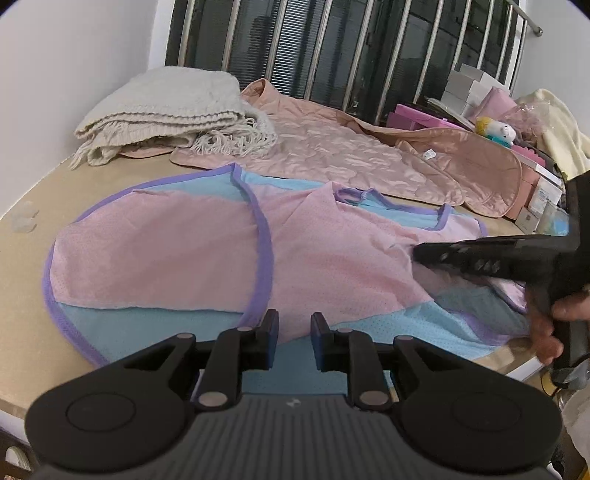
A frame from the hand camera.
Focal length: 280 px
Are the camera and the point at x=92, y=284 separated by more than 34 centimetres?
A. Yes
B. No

B

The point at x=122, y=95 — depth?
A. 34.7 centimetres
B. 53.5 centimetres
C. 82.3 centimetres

A

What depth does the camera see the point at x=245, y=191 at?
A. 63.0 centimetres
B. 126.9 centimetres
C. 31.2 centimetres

C

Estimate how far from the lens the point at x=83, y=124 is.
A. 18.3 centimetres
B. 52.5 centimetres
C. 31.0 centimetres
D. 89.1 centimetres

C

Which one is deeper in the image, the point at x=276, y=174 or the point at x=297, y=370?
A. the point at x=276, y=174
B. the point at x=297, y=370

A

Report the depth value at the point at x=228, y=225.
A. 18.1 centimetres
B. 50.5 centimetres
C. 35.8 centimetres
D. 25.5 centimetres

D

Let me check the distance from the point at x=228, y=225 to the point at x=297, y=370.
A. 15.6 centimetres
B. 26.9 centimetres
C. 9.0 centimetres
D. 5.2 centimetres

A

